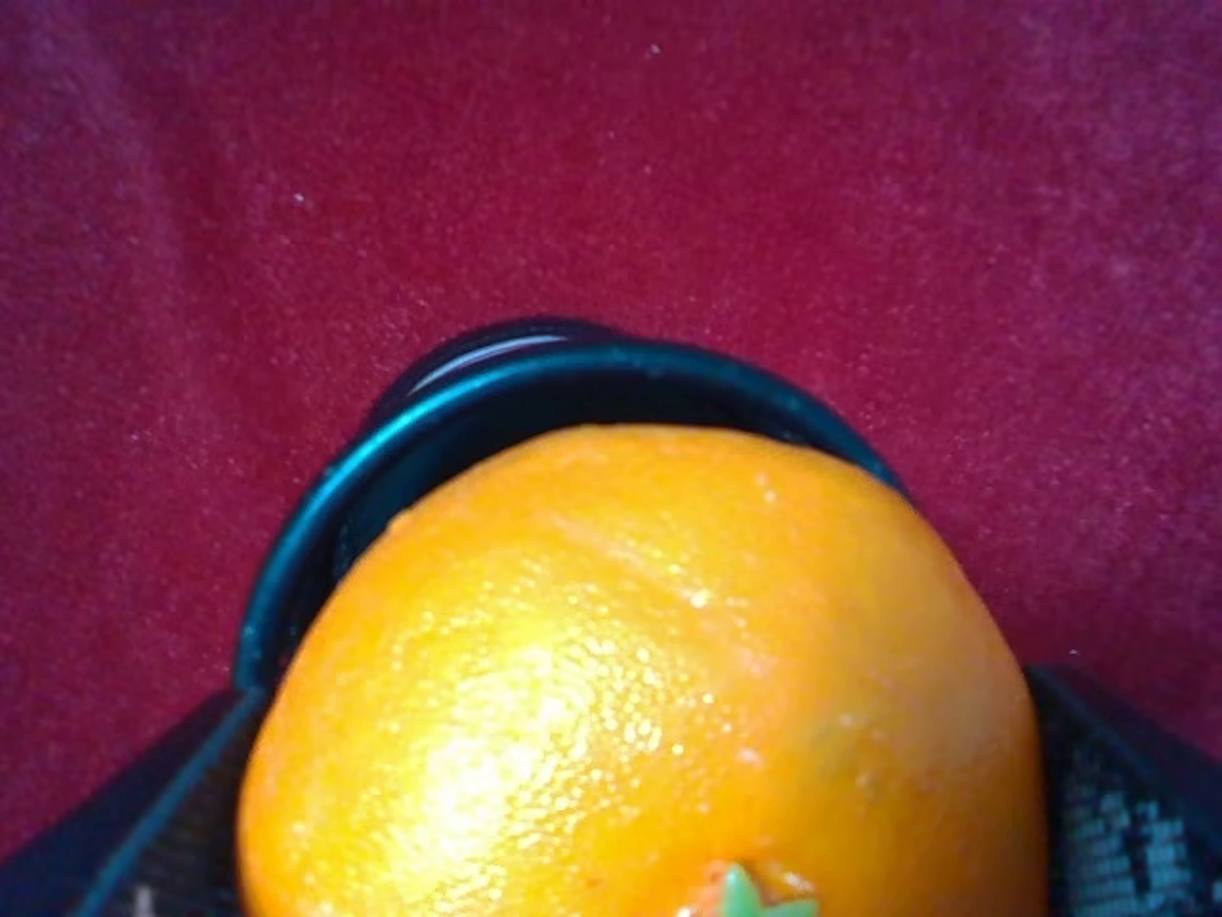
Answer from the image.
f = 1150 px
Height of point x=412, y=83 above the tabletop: 0.0 cm
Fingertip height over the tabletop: 11.9 cm
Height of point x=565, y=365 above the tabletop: 9.8 cm
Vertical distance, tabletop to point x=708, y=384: 9.6 cm
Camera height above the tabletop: 23.0 cm
